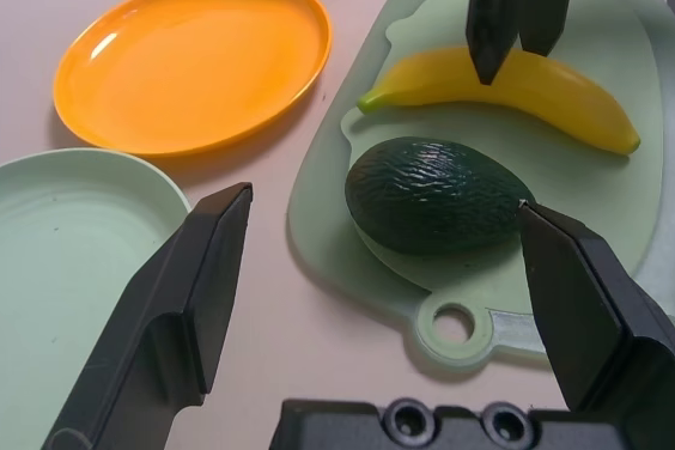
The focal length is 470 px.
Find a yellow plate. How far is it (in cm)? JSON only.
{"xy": [187, 67], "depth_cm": 36.3}
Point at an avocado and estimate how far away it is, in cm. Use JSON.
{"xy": [426, 196], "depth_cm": 20.3}
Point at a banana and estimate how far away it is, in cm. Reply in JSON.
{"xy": [535, 85], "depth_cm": 27.8}
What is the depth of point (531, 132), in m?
0.286
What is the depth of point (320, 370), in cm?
21.8
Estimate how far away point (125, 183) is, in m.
0.277
